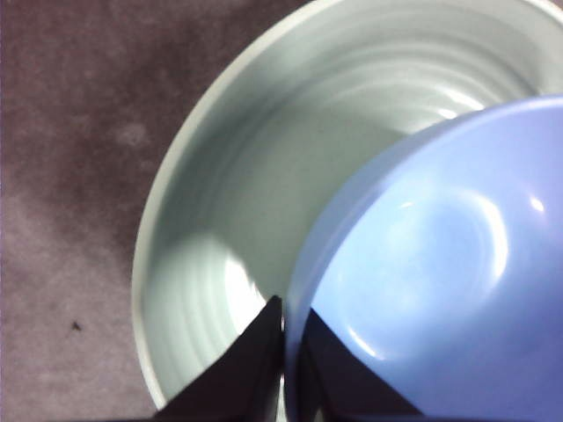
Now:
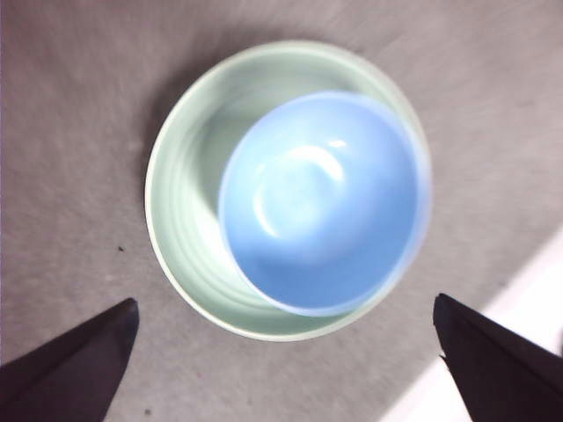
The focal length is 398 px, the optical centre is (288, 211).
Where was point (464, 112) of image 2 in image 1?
out of view
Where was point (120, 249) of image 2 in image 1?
[76, 326]
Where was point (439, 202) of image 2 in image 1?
out of view
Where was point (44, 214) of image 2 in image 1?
out of view
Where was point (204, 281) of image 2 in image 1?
hidden
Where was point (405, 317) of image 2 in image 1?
out of view
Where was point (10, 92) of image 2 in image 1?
out of view
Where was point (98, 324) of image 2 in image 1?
on the gripper
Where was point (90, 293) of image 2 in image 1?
[10, 400]
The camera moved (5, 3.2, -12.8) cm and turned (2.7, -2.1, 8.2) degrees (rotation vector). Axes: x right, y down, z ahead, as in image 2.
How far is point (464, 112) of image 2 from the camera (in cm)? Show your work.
Same point in image 1: out of view, so can't triangulate
Estimated depth ≈ 32.9 cm
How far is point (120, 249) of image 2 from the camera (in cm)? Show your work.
Same point in image 1: (76, 326)
Lens distortion: small
With the camera's turn undone = (76, 326) rotated by (-2.7, 2.1, -8.2) degrees = (111, 372)
Shift in y = 372 - 249 = 123 px
Pixels from centre = 372 - 211 = 161 px
Depth = (focal length × move down - pixels from centre × move ahead) / shift = (398 × 3.2 - 161 × (-12.8)) / 123 = (1273.6 - (-2060.8)) / 123 = 3334.4 / 123 = 27.1 cm
